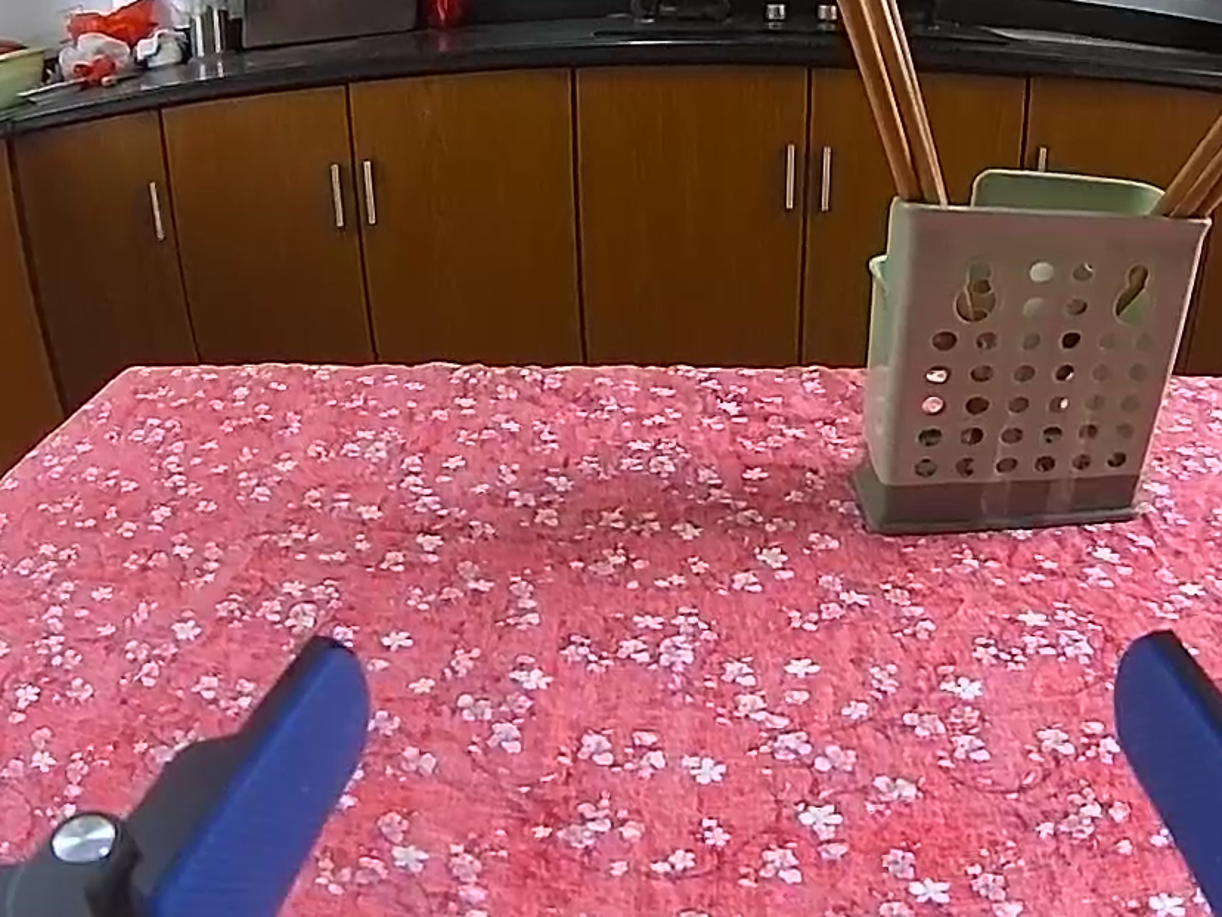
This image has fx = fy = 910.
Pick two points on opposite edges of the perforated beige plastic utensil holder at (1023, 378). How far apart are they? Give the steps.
Physical size ≈ 15.7 cm
Opposite edges: (1018, 526), (1045, 174)
Size in the image = √((1045 - 1018)² + (526 - 174)²) = 353 px
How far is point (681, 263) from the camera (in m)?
1.533
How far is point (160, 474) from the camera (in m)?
0.402
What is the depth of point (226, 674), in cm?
28.2
